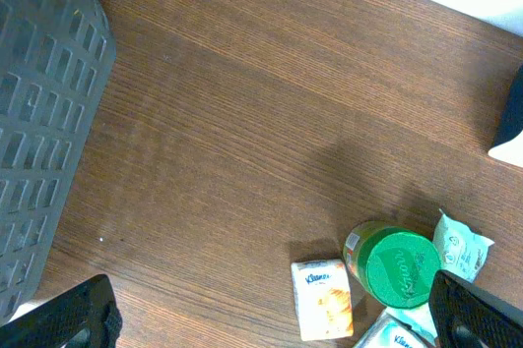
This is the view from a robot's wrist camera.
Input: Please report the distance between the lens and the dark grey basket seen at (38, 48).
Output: 226 mm
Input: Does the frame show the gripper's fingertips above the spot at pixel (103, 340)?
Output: Yes
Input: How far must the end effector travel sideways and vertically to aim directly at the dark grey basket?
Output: Left by 168 mm, then up by 56 mm
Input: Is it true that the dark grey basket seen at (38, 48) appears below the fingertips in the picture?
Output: No
